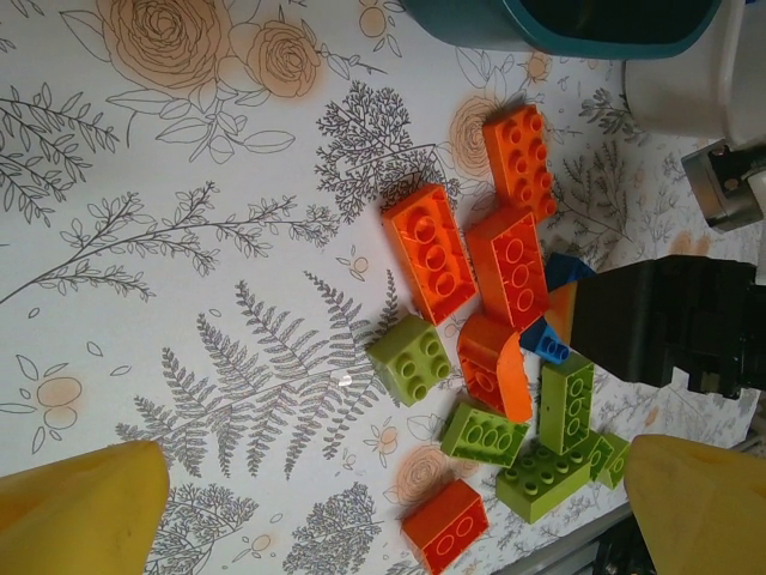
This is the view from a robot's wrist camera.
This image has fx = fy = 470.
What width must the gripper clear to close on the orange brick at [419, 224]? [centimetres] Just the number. 3
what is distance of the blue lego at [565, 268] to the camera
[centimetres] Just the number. 29
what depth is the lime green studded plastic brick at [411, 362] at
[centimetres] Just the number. 22
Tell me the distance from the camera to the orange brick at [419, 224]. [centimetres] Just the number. 22
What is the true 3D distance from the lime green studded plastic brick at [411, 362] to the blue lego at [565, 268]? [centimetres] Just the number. 13
